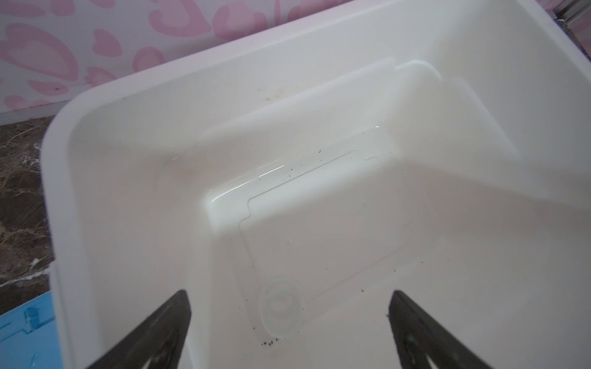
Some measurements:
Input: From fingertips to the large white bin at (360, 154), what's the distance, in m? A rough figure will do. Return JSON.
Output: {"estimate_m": 0.24}
